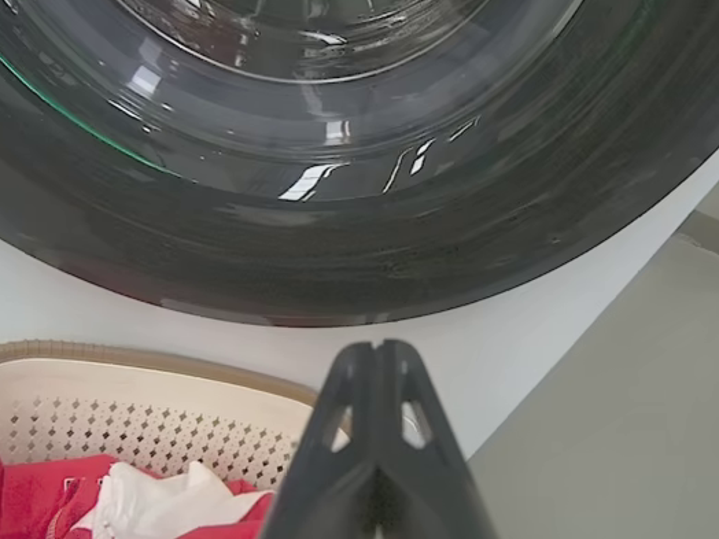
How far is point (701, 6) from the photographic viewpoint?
302mm

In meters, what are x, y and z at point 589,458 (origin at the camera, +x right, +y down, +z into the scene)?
(0.277, 0.229, 0.809)

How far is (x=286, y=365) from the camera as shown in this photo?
20.03 inches

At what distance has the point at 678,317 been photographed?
3.818ft

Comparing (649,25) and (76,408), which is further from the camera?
(76,408)

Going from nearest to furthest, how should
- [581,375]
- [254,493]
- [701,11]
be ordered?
[701,11] < [254,493] < [581,375]

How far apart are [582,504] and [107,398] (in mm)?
527

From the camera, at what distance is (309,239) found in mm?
385

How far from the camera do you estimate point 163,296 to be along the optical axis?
40.3 cm

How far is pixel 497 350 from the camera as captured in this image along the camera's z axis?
508 mm

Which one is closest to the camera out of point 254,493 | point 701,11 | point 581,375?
point 701,11

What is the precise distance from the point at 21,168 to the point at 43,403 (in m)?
0.208

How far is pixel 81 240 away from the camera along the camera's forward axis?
1.250ft

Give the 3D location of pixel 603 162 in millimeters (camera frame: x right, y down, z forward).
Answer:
(129, -57, 352)

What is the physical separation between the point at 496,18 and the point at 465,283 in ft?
0.495

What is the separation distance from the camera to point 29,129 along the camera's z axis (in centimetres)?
34.4

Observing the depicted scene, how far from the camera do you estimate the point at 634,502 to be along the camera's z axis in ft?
2.562

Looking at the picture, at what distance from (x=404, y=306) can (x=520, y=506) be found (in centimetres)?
40.6

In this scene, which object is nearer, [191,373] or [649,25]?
[649,25]

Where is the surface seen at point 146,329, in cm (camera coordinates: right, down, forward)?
(-15.2, 4.3, 48.3)

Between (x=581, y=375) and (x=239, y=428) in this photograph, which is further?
(x=581, y=375)

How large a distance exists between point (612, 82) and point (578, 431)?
23.84 inches

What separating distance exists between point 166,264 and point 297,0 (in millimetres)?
169
